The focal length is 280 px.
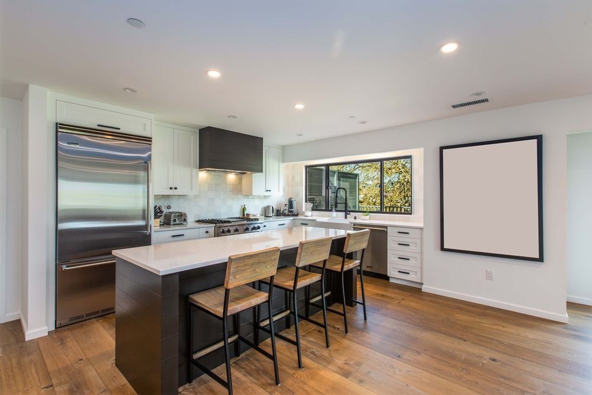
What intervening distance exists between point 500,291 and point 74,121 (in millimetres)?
5069

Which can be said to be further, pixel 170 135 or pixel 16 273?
pixel 170 135

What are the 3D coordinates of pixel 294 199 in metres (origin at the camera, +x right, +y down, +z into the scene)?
(-0.03, 0.05, 6.12)

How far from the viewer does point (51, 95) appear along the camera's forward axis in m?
2.77

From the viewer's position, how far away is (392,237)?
13.8 feet

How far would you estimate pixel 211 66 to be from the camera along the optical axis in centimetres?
226

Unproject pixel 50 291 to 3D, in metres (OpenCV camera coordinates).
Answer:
(-2.40, 0.92, 2.75)

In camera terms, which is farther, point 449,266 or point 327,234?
point 449,266

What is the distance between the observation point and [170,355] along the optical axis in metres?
1.68

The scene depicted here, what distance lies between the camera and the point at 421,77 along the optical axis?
2.46 m

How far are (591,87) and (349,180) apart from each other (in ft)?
11.3

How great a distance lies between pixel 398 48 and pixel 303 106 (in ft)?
4.64

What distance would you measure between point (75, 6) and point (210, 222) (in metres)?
3.14

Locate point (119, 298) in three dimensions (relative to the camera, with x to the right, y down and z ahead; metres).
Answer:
(-1.29, 0.73, 2.04)

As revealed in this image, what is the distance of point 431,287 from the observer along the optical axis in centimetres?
380

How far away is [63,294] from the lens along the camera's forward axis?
2.80m

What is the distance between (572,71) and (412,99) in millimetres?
1245

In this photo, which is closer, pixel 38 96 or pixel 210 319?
pixel 210 319

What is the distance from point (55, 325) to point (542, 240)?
5.10 m

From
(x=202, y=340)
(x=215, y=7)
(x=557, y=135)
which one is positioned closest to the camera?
(x=215, y=7)

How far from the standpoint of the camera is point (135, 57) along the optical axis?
6.89 ft

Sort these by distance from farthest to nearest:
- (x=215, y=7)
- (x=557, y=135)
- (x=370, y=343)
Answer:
(x=557, y=135)
(x=370, y=343)
(x=215, y=7)

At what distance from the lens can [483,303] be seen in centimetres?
339
